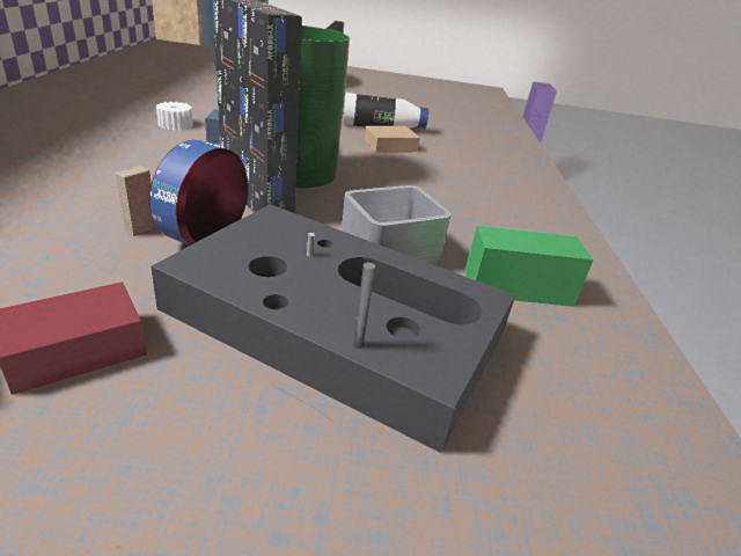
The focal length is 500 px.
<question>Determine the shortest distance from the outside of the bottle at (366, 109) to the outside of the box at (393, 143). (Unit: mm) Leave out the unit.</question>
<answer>27</answer>
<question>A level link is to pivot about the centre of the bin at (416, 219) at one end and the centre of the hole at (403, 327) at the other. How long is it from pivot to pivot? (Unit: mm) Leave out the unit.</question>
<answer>149</answer>
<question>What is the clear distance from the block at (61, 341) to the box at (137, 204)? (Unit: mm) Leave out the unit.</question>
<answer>110</answer>
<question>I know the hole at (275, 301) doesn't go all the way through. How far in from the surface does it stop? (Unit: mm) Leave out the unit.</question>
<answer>10</answer>
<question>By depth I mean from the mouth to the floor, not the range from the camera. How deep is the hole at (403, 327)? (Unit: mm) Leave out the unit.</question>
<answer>8</answer>
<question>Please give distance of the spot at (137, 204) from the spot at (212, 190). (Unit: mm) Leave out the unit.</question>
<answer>73</answer>
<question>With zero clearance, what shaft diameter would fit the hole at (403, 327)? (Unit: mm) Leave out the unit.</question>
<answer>21</answer>
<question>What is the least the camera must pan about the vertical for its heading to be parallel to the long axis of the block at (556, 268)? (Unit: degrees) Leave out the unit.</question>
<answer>86</answer>
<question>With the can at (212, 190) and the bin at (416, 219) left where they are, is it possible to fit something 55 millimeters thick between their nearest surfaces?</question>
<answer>Yep.</answer>
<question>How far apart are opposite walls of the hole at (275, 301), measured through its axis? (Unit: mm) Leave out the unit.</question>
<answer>16</answer>
